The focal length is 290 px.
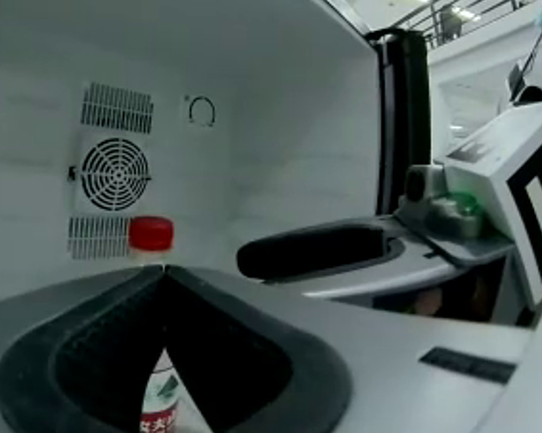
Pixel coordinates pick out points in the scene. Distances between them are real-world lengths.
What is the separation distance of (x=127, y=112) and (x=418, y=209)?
273mm

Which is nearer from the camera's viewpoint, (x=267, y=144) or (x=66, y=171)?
(x=66, y=171)

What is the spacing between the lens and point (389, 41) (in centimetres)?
28.3

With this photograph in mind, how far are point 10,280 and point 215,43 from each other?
30.6 cm

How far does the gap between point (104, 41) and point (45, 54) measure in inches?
2.39

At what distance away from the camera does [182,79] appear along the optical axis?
0.31 meters

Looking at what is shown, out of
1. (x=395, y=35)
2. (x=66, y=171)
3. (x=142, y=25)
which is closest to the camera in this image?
(x=142, y=25)

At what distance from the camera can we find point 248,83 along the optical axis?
1.175ft

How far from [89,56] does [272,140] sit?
0.773 ft

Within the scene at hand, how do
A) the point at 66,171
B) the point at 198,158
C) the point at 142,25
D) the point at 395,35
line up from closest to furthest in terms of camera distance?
the point at 142,25, the point at 66,171, the point at 395,35, the point at 198,158

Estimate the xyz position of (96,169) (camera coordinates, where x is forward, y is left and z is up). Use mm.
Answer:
(246, 166, 39)

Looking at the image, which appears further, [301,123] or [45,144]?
[301,123]

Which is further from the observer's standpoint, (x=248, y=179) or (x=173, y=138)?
(x=248, y=179)

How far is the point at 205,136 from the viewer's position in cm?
36.0

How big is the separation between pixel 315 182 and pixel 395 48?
166 millimetres

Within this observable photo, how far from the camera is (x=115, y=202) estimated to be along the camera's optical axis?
0.27 m

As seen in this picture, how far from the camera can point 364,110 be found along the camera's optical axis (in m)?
0.29

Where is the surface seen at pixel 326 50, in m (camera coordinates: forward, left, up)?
(0.260, -0.062, 0.153)

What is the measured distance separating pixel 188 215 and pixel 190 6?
0.829 ft

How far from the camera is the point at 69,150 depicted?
22.6cm

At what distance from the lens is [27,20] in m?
0.14

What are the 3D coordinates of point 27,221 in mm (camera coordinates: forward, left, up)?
(210, 216, -19)

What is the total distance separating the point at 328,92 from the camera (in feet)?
1.01
